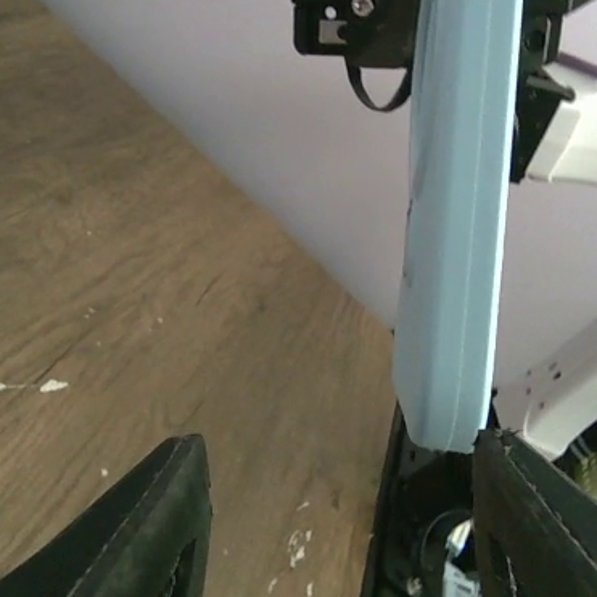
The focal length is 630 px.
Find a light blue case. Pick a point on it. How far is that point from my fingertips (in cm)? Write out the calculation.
Where the fingertips would meet: at (340, 471), depth ≈ 9.5 cm
Light blue case: at (470, 10), depth ≈ 10.3 cm
Forward = object depth - fingertip depth = 10.3 - 9.5 = 0.8 cm
Right of the fingertips ≈ 2.1 cm
Down from the fingertips ≈ -7.3 cm
Distance = √(forward² + right² + down²) = √(0.8² + 2.1² + (-7.3)²) = 7.6 cm
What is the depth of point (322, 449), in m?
0.587
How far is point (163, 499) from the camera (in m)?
0.073
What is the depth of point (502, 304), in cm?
85.7
